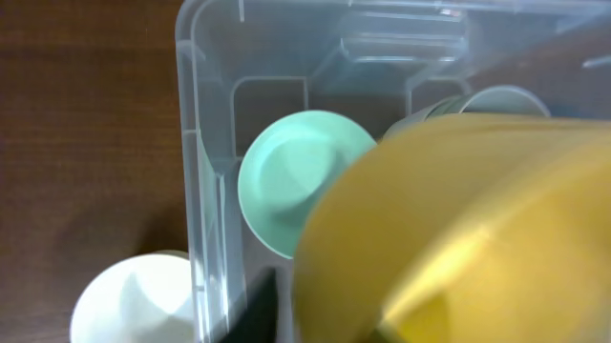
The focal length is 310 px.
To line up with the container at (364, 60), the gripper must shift right.
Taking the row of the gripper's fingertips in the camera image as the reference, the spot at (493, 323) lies below it.
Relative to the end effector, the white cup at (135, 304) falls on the left.
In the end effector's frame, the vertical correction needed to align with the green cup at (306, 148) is 3 cm down.
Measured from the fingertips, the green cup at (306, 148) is 20 cm away.
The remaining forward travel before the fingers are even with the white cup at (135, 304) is 13 cm.
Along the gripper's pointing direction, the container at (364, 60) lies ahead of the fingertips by 19 cm.
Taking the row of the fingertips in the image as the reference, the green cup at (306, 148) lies above it.
